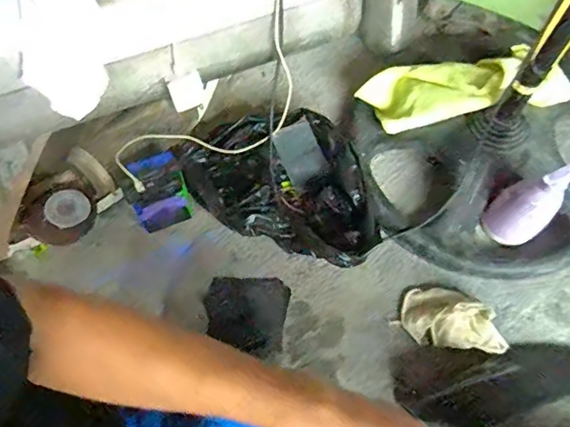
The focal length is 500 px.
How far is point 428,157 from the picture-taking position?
878mm

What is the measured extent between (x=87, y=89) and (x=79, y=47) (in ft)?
0.195

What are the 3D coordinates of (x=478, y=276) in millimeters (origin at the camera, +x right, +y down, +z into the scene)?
(310, 102, 827)

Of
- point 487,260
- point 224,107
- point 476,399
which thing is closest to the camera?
point 476,399

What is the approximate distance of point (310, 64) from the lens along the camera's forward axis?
1.007m

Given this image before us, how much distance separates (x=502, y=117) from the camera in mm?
838

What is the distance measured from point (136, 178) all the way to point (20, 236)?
0.705 ft

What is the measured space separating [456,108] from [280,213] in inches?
13.45

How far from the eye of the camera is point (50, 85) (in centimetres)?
66.6

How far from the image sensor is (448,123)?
0.862 metres

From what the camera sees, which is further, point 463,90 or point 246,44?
point 463,90

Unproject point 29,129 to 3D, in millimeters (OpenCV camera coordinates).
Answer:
(-384, -126, 721)

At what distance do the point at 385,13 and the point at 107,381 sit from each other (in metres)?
0.834

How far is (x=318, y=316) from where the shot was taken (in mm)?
800

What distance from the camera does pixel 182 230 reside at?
0.857m

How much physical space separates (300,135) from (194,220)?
0.234 metres

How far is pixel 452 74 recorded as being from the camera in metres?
0.861

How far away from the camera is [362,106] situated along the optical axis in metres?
0.928

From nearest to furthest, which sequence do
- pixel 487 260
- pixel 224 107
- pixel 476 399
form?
pixel 476 399
pixel 487 260
pixel 224 107

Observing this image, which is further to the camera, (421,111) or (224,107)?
(224,107)

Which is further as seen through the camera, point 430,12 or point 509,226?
point 430,12

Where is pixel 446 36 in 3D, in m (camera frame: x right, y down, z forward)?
(0.313, -0.345, 1.005)

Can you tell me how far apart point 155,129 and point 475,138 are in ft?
1.737
